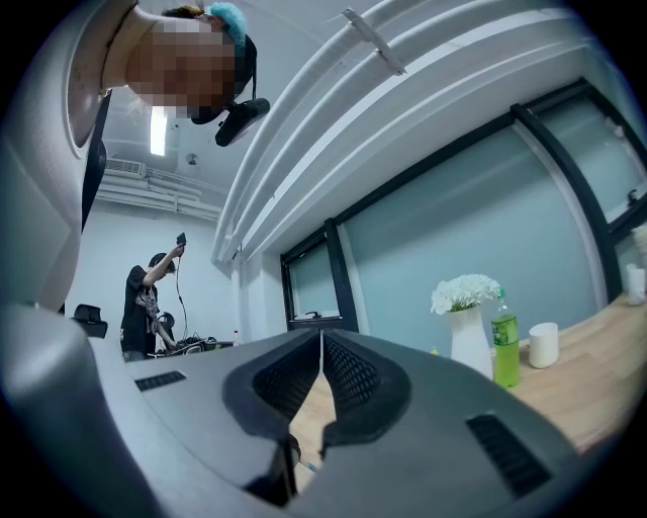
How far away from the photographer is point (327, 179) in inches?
41.56

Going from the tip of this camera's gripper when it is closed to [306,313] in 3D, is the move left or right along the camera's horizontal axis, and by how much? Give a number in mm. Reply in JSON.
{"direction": "left", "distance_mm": 173}

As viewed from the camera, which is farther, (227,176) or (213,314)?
(227,176)

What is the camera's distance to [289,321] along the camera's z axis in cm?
160.5

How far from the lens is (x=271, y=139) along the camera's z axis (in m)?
0.743

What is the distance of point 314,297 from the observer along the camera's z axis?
146.2 cm

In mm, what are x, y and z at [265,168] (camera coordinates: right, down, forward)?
(-793, -1172, 1818)

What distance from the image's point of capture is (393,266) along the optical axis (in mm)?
970

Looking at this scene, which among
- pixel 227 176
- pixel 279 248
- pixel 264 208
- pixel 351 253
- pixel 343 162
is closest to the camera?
pixel 343 162

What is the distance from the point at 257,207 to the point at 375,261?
1114 mm

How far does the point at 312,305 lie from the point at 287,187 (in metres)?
1.115

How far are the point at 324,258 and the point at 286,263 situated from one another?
61.6 centimetres

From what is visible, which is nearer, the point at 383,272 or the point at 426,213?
the point at 426,213

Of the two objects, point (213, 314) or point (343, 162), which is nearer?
point (343, 162)

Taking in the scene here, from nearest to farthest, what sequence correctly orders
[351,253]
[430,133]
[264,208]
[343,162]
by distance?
[430,133] < [343,162] < [351,253] < [264,208]

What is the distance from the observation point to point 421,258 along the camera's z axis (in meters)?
0.844

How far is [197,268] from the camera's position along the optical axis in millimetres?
1901

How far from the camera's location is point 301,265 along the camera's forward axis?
1688 millimetres

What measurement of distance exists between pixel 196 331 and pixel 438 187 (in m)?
2.951

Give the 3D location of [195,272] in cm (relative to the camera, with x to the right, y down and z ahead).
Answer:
(-190.4, 25.5, 185.9)

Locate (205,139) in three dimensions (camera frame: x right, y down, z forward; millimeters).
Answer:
(-1659, -1629, 1495)

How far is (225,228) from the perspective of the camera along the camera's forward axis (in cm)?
145.5

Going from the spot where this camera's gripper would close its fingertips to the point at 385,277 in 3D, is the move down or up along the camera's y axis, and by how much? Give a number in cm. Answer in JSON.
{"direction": "down", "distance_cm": 10.0}

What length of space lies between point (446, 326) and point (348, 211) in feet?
3.504

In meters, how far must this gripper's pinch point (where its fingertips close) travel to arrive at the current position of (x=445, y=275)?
0.933

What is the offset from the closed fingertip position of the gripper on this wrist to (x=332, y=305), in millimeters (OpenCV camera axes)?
(75, 378, 1180)

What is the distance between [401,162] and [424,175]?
19.1 cm
